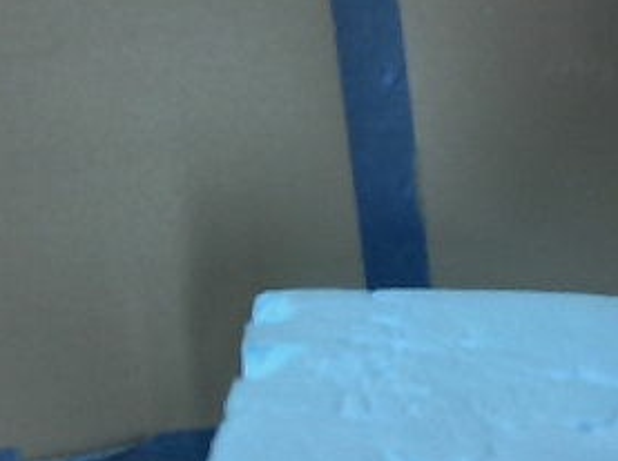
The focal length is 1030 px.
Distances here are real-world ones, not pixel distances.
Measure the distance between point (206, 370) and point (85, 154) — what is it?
0.039 meters

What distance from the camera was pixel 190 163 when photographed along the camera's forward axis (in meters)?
0.158

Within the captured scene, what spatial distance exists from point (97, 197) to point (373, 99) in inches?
1.77

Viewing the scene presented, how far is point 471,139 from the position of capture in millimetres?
153

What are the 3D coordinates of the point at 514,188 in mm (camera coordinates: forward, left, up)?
(154, -31, 6)

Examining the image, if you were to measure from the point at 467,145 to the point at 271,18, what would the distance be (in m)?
0.035

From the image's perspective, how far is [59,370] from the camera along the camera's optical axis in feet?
0.555

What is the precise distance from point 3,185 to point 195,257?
0.031m

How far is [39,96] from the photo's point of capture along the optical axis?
0.156 metres

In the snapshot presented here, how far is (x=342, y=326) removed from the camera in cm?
14.1

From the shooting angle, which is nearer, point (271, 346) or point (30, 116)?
point (271, 346)

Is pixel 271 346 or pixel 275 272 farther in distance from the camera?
pixel 275 272

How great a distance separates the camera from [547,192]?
154mm

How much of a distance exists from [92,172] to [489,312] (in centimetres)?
6.3

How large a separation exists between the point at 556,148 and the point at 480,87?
15 millimetres

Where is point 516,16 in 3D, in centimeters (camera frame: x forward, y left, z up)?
(14.7, -3.0, 3.1)

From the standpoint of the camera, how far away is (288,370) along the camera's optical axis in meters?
0.130

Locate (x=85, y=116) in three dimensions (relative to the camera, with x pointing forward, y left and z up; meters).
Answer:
(0.157, 0.033, 0.017)

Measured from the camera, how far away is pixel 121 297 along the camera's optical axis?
0.165m

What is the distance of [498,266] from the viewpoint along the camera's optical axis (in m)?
0.158
